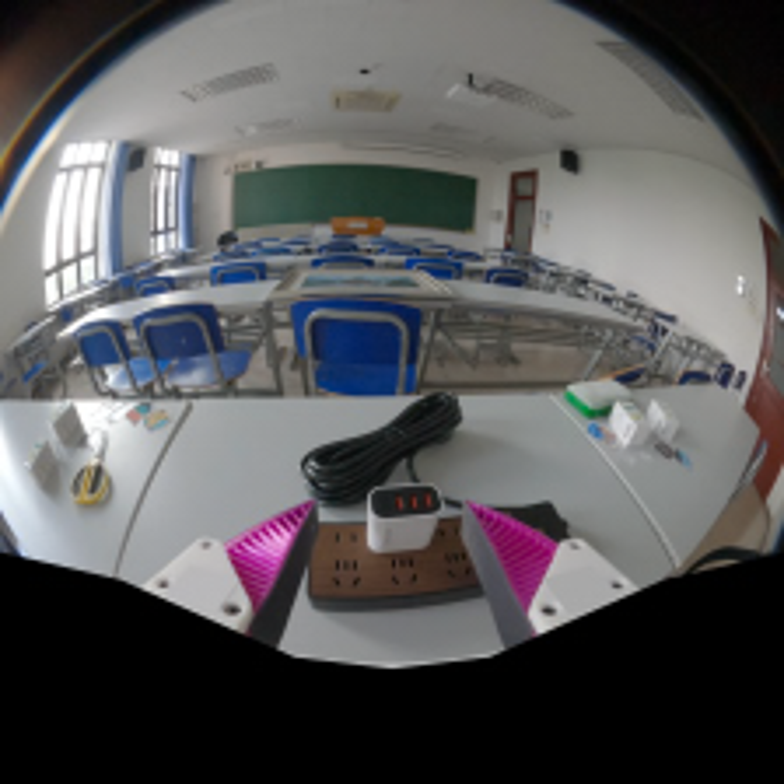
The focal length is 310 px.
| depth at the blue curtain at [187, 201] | 435 cm |
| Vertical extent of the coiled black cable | 5 cm |
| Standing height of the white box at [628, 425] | 5 cm |
